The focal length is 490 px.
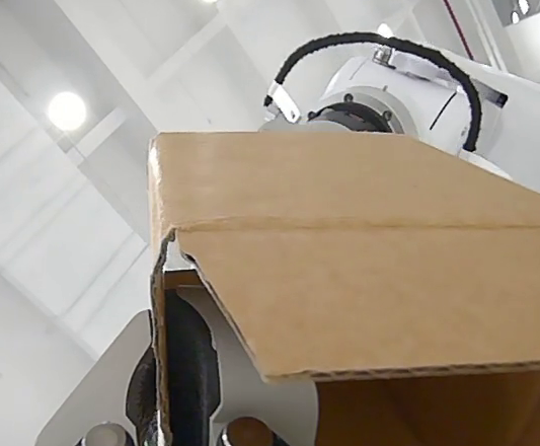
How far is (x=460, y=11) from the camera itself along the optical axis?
8.46 meters

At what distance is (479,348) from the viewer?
94mm

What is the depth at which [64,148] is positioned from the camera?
4097mm

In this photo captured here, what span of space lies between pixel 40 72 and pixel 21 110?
31.82 inches

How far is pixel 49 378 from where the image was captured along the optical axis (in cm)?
341.2

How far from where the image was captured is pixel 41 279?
3381 millimetres

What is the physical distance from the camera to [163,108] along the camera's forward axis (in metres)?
4.59

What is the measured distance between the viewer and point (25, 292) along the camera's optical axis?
3.30 meters

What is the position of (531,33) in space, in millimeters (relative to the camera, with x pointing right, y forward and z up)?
(3937, 8459, 2836)

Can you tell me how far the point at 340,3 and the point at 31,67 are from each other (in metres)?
4.18

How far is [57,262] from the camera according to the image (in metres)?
3.49

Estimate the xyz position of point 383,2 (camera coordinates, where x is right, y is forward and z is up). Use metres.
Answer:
(1.486, 7.541, 2.973)

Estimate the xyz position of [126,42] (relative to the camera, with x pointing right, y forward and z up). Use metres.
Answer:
(-1.381, 4.755, 1.655)

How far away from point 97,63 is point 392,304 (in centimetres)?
467.1

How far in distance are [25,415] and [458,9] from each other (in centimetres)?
838.2

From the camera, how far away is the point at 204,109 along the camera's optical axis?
16.757ft
